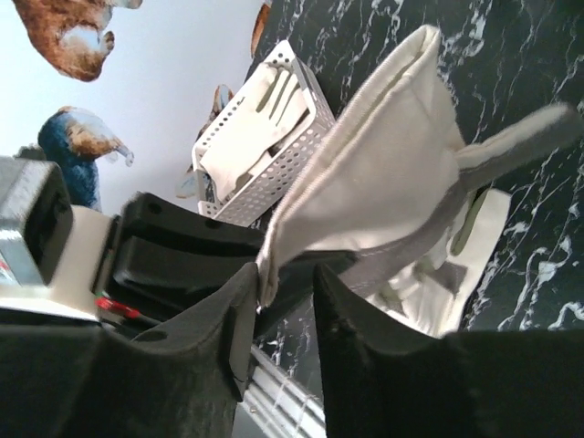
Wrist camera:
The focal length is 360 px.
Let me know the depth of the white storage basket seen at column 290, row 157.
54.5 centimetres
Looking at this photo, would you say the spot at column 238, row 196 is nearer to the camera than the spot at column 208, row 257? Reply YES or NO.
NO
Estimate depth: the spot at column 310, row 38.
68.7 centimetres
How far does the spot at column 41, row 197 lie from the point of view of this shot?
14.2 centimetres
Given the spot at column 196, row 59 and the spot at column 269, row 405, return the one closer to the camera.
the spot at column 269, row 405
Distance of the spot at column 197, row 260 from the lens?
18.4 centimetres
